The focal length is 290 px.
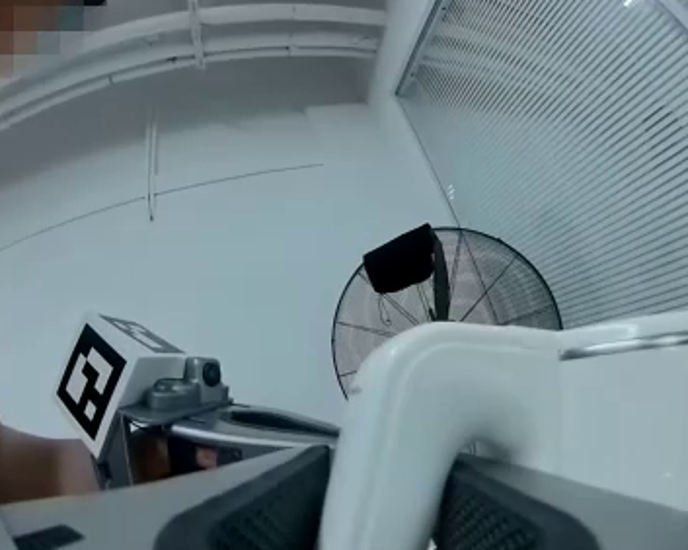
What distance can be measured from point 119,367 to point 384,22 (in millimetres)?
1854

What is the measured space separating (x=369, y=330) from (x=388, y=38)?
1511 millimetres

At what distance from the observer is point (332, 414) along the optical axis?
107.7 centimetres

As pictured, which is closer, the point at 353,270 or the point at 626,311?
the point at 626,311

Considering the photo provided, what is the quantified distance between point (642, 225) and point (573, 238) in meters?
0.213

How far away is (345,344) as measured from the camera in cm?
99.7

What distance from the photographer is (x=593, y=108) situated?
0.555m

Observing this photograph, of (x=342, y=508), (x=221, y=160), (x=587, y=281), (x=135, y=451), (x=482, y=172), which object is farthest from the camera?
(x=221, y=160)

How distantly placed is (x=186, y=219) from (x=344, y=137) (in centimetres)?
92.5

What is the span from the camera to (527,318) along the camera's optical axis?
2.548 ft

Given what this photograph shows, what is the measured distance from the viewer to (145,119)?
58.39 inches

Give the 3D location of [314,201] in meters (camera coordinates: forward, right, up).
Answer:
(1.414, -0.143, 0.351)

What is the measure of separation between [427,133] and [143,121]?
1567 millimetres

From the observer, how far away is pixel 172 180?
1373mm

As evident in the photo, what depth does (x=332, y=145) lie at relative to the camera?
61.41 inches

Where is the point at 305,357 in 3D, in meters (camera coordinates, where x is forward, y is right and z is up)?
(1.149, -0.159, -0.327)

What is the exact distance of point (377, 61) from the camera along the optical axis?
4.950ft

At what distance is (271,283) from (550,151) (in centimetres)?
113.1

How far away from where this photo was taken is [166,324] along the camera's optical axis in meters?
1.138

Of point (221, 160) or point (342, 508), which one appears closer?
point (342, 508)

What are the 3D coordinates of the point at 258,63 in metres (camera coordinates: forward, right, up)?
(1.749, -0.600, 1.399)

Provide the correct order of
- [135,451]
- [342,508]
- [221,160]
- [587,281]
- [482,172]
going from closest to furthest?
[342,508]
[135,451]
[587,281]
[482,172]
[221,160]
